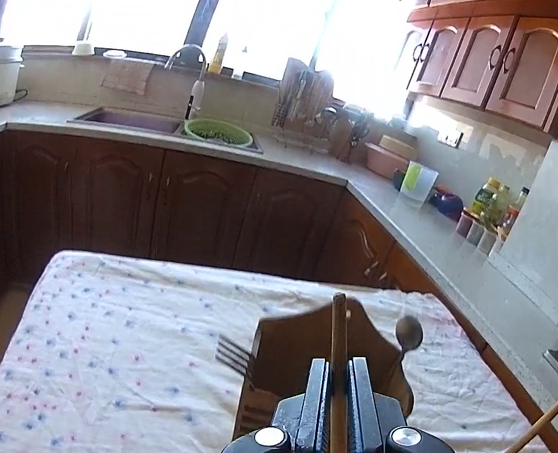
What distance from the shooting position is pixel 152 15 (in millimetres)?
1648

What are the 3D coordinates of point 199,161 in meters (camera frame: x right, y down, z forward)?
(-0.296, -0.243, 1.300)

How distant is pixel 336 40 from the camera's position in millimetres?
1859

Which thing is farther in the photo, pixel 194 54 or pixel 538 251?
pixel 194 54

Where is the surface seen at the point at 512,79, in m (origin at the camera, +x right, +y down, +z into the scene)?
(0.759, -0.540, 0.963)

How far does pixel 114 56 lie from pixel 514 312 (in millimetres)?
1965

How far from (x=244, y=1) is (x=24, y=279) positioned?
1.758m

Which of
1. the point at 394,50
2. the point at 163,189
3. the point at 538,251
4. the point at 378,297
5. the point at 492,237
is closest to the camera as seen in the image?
the point at 378,297

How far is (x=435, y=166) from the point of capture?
173.6 centimetres

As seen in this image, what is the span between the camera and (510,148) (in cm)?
124.8

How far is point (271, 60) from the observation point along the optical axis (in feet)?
6.073

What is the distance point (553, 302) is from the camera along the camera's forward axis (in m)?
0.734

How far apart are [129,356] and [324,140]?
1.519 meters

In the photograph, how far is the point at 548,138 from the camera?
0.858 meters

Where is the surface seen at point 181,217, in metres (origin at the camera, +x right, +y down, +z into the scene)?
(-0.381, -0.042, 1.373)

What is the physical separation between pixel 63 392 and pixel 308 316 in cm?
29.0

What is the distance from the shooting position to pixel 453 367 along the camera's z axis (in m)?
0.538

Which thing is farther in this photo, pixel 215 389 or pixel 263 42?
pixel 263 42

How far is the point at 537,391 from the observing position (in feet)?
1.473

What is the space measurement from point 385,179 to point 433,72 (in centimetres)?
58.2

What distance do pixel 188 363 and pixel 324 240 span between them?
114.5 cm

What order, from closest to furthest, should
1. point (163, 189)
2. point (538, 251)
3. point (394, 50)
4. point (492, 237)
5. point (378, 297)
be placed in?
point (378, 297) < point (538, 251) < point (492, 237) < point (163, 189) < point (394, 50)

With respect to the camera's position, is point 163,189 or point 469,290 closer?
point 469,290
